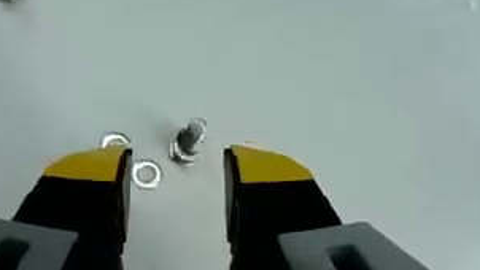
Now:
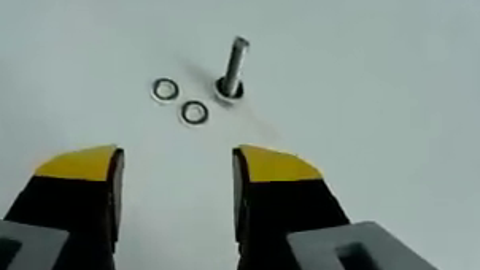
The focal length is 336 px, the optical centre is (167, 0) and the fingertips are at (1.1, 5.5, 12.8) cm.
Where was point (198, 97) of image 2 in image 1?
[151, 155]
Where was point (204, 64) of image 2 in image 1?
[160, 114]
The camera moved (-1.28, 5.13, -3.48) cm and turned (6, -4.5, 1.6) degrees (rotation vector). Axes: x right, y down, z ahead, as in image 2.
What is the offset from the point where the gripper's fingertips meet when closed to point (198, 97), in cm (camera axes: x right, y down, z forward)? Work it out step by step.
In image 1: (151, 155)
Lens distortion: too large to triangulate
Estimated depth ≈ 22.0 cm
Right of the camera ≈ 2.1 cm
Down from the camera ≈ 6.5 cm
From the fingertips = (right, down, depth) - fingertips = (2.1, 6.5, 22.0) - (1.1, 5.5, 12.8) = (1.0, 1.0, 9.2) cm
Would closing now pinch that exact spot? no
